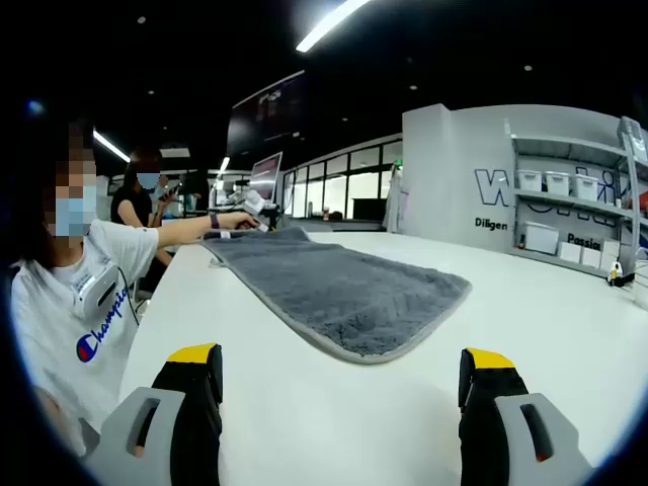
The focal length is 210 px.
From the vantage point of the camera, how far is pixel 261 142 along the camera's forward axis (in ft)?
2.88

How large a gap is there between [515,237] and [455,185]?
1071mm

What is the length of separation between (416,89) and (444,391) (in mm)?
3216

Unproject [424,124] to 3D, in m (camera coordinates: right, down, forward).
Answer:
(1.290, -1.907, 2.529)

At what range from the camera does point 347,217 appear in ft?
16.24

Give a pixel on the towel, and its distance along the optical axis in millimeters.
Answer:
[344, 294], 267 millimeters

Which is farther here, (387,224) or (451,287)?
(387,224)

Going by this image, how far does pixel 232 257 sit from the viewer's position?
41.0 cm

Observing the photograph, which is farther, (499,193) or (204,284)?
(499,193)

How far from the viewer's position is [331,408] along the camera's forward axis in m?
0.10

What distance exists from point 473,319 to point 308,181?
611.4cm

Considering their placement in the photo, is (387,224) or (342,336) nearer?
(342,336)

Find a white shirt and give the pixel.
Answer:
(70,304)

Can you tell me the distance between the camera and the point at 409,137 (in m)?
2.77

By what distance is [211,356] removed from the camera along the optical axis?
84mm

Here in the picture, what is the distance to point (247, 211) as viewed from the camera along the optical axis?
69.7 centimetres

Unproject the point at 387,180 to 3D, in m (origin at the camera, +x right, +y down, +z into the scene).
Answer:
(1.017, -1.475, 4.056)

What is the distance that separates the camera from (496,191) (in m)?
2.01

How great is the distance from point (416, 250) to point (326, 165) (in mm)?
5238
